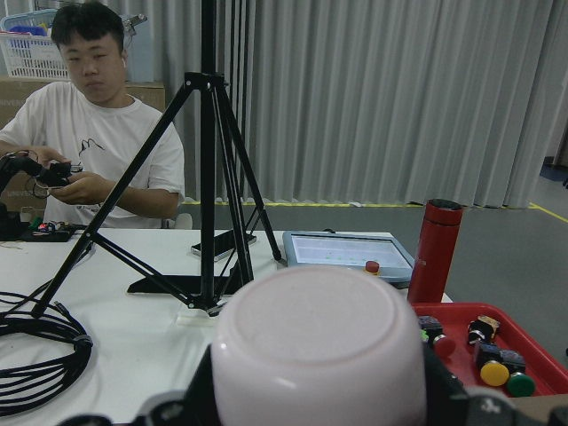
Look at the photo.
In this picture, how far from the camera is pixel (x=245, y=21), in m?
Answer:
Pixel (x=245, y=21) sits 2.953 m from the camera.
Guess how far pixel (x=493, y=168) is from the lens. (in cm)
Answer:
Along the camera's viewing axis, pixel (x=493, y=168) is 369.2 cm out.
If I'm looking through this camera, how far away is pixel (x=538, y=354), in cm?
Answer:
Relative to the camera, pixel (x=538, y=354) sits at a depth of 64.9 cm.
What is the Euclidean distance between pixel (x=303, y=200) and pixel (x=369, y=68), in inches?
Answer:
Pixel (x=303, y=200) and pixel (x=369, y=68) are 46.4 in apart.
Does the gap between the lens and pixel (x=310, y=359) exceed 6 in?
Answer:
no
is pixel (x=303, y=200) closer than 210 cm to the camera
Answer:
no
